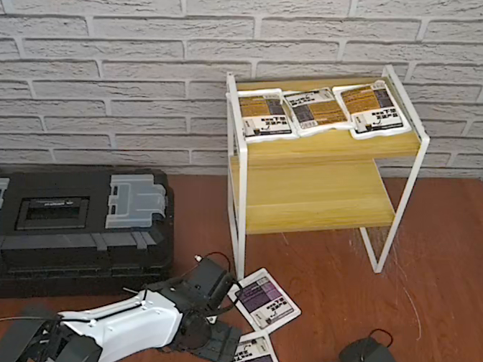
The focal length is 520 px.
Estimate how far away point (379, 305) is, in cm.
102.2
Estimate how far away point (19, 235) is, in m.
0.91
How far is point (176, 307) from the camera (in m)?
0.67
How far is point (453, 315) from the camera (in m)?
1.02
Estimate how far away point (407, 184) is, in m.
0.87
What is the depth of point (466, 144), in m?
1.20
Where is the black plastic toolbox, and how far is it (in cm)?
(2, 233), 90.4 cm
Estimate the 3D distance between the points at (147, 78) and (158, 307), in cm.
58.2
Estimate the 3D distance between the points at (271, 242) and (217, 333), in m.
0.32
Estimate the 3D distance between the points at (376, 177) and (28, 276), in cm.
68.2
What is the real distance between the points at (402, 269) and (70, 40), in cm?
80.5
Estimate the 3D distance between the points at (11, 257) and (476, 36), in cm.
95.4
